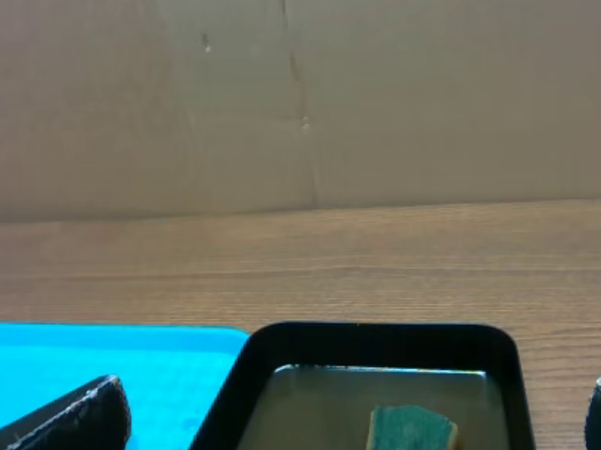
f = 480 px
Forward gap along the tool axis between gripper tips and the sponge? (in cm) 12.5 cm
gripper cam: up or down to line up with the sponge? down
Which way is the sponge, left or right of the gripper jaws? right
